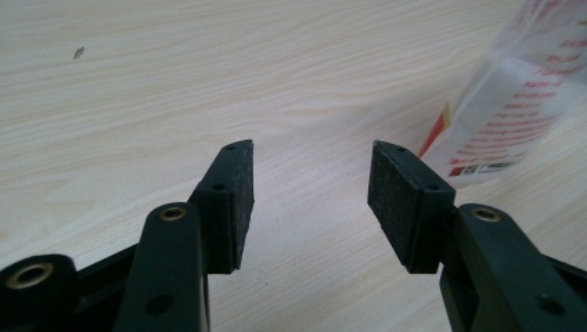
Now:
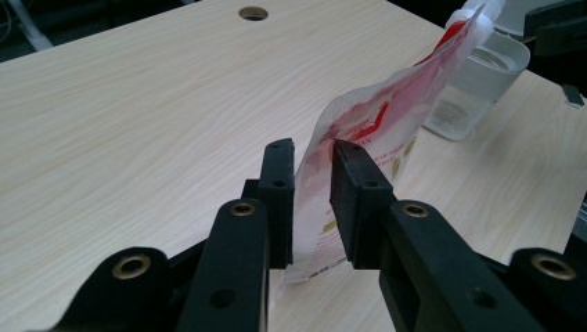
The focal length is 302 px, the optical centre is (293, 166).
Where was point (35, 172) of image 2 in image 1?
[158, 21]
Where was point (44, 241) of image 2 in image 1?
[157, 75]
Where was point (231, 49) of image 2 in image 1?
out of view
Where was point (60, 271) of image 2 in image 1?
[166, 103]
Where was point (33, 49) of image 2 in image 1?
out of view
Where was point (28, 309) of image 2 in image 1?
[132, 125]
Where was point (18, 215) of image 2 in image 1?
[137, 49]
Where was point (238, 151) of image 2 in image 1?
[363, 51]
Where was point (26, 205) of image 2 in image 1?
[146, 44]
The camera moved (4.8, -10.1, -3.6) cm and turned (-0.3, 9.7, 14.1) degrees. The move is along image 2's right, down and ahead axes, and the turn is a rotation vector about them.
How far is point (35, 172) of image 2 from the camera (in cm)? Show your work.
In image 1: (158, 21)
Lens distortion: small
Corrected for the turn = (158, 21) rotated by (0.3, -9.7, -14.1) degrees = (54, 51)
Disparity in y = 51 - 172 = -121 px
Pixels from centre = 51 - 166 = -115 px
Depth = (focal length × move down - pixels from centre × move ahead) / disparity = (302 × (-10.1) - (-115) × (-3.6)) / (-121) = (-3050.2 - 414) / (-121) = -3464.2 / (-121) = 28.6 cm
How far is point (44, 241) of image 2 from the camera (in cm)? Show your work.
In image 1: (157, 75)
Lens distortion: small
Corrected for the turn = (157, 75) rotated by (0.3, -9.7, -14.1) degrees = (69, 110)
Disparity in y = 110 - 241 = -131 px
Pixels from centre = 110 - 166 = -56 px
Depth = (focal length × move down - pixels from centre × move ahead) / disparity = (302 × (-10.1) - (-56) × (-3.6)) / (-131) = (-3050.2 - 201.6) / (-131) = -3251.8 / (-131) = 24.8 cm
